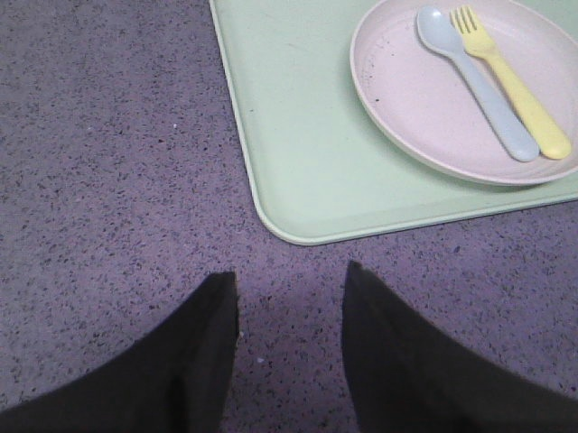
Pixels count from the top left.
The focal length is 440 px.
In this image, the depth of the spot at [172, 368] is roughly 7.1 cm.
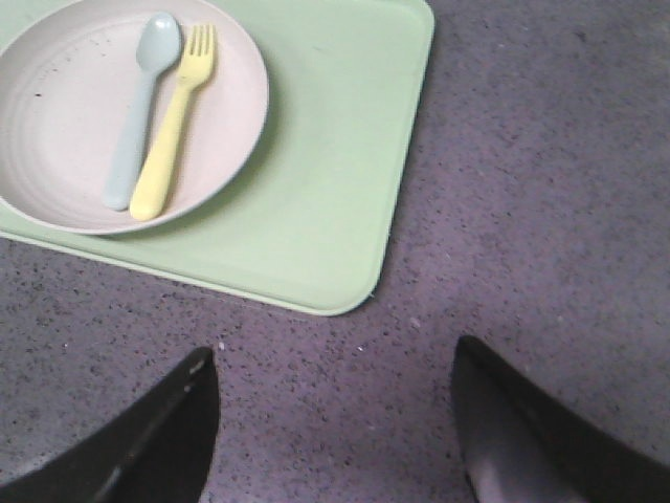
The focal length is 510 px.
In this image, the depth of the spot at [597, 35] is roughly 39.9 cm.
